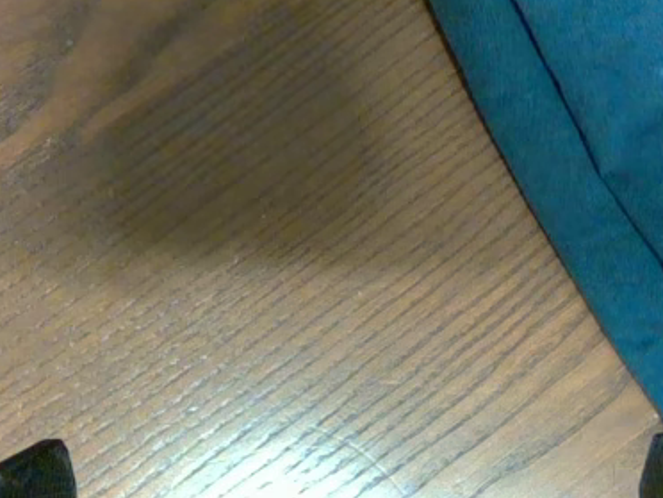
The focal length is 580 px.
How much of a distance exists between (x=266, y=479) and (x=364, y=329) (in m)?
0.056

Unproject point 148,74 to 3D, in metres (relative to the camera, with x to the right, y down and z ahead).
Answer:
(-0.056, -0.053, 0.181)

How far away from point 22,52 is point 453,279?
0.149 m

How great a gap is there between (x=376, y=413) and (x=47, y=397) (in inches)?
3.99

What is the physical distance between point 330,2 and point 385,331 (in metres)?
0.104

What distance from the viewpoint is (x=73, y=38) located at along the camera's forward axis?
18.0cm

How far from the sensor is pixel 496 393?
0.184m

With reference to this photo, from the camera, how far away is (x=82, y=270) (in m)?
0.178

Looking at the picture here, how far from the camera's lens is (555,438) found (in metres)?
0.185

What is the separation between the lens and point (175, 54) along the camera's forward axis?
181 mm

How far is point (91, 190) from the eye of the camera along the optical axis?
0.179 m

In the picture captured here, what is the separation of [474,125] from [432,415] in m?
0.094

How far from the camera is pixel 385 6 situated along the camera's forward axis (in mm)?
184

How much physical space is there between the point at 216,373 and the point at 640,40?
0.550 feet

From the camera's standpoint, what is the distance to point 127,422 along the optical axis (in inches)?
7.00

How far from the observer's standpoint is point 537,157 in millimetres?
181

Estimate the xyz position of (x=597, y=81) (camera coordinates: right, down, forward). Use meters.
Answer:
(0.083, -0.052, 0.178)

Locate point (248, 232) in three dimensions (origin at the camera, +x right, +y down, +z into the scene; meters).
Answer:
(-0.025, -0.005, 0.181)
